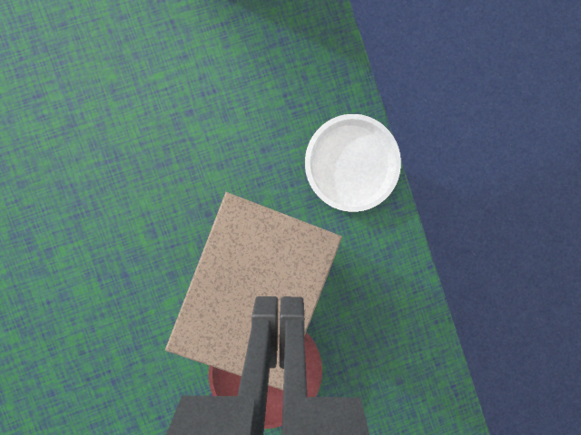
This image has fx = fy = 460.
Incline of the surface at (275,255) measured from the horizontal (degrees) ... 0°
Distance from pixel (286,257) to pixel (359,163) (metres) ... 0.208 m
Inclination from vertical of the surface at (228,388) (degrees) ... 47°
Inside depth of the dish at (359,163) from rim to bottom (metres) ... 0.011 m
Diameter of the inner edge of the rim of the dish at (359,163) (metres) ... 0.072 m
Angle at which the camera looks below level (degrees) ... 84°
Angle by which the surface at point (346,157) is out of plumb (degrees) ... 90°
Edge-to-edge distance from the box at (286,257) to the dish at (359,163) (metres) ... 0.027 m
